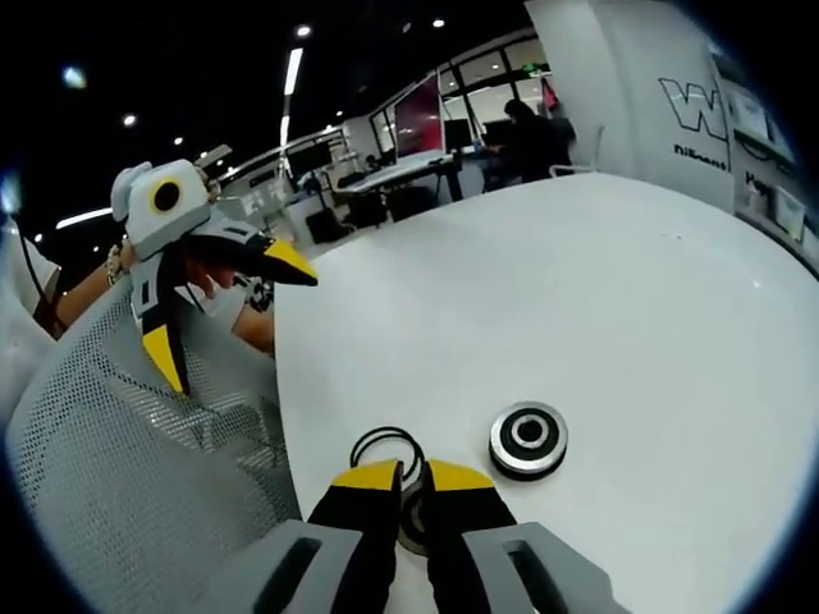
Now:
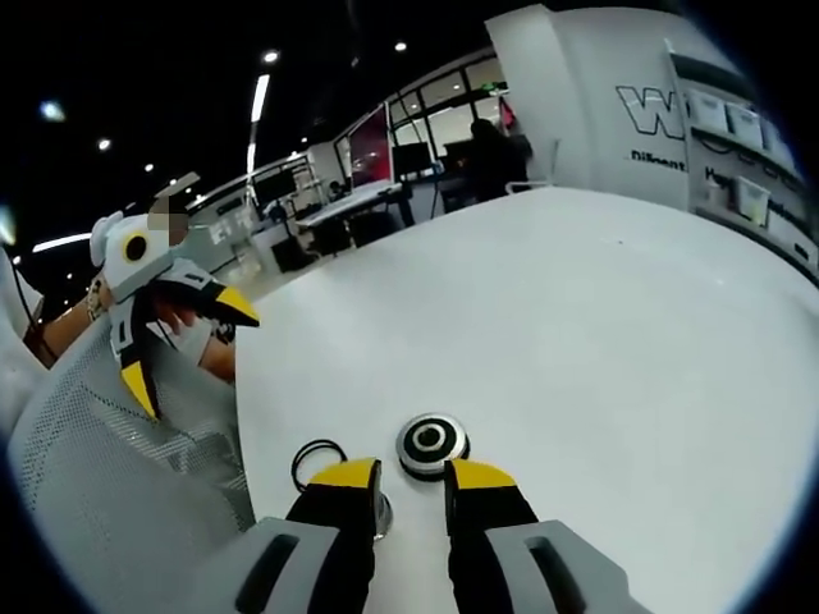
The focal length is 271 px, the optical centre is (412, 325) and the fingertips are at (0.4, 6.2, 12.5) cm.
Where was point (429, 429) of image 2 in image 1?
[530, 421]
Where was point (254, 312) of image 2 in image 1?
[310, 269]
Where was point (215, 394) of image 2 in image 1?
[252, 364]
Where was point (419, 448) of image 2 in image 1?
[518, 442]
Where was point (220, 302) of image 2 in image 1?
[269, 256]
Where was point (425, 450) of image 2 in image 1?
[526, 446]
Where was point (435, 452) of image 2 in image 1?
[537, 448]
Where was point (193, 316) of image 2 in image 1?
[231, 277]
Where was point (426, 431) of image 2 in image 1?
[527, 423]
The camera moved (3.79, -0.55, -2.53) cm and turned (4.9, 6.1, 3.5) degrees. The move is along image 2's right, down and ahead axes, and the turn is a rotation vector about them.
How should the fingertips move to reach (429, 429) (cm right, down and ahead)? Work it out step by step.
Match in image 1: (530, 421)
Lens distortion: too large to triangulate
Depth ≈ 15.3 cm
Right of the camera ≈ 1.0 cm
Down from the camera ≈ 6.2 cm
From the fingertips = (right, down, depth) - fingertips = (1.0, 6.2, 15.3) - (0.4, 6.2, 12.5) = (0.6, 0.0, 2.8) cm
Between the fingers? no
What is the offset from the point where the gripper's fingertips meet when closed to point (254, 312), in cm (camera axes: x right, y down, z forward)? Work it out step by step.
Match in image 1: (310, 269)
Lens distortion: too large to triangulate
Depth ≈ 20.1 cm
Right of the camera ≈ -13.4 cm
Down from the camera ≈ -1.0 cm
From the fingertips = (right, down, depth) - fingertips = (-13.4, -1.0, 20.1) - (0.4, 6.2, 12.5) = (-13.8, -7.2, 7.6) cm
Between the fingers? no
